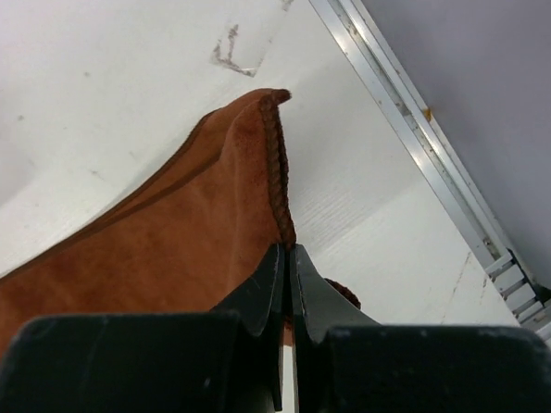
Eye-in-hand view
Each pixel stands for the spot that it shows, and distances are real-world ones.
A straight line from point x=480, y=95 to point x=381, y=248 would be 0.18 m long.
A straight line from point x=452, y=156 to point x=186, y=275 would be 0.31 m long.
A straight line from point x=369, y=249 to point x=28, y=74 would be 0.38 m long.
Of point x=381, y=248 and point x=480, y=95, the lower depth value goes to point x=480, y=95.
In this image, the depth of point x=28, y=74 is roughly 0.35 m.
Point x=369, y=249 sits 0.39 m from the camera.
